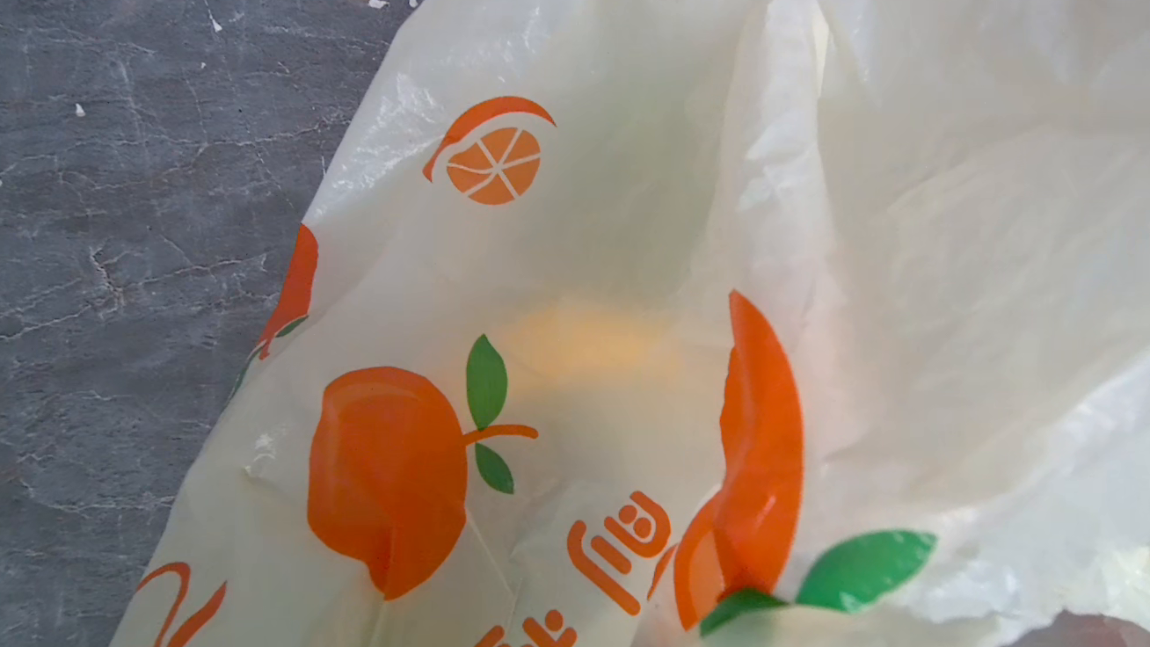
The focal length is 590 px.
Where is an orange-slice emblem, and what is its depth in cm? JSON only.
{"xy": [491, 170], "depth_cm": 14.1}
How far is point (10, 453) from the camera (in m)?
0.175
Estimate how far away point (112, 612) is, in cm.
17.3
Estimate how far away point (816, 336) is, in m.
0.063
